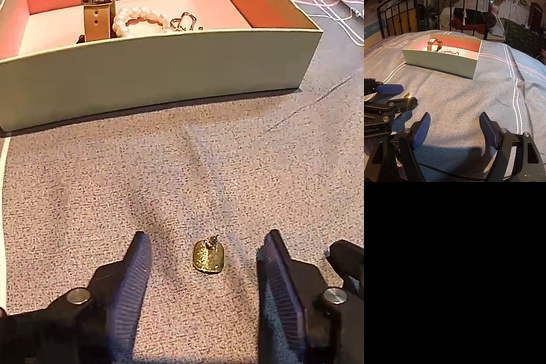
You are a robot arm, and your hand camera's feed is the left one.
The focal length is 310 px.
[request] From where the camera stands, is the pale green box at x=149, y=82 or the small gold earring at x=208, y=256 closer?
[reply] the small gold earring
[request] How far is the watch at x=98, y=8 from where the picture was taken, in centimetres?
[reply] about 15.8 centimetres
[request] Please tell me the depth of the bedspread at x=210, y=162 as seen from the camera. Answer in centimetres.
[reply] about 15.5 centimetres
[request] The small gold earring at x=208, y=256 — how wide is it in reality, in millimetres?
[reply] about 13 millimetres
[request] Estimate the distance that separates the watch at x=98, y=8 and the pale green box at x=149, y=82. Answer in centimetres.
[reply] about 5.7 centimetres
